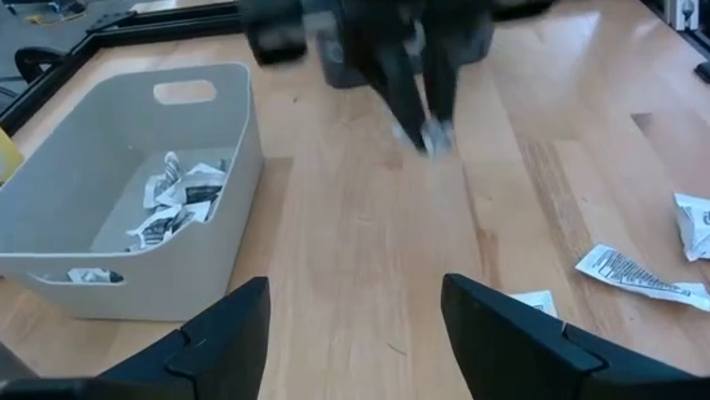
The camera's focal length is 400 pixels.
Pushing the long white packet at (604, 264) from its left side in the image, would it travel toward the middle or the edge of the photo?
the edge
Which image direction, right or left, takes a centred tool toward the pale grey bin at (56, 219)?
left
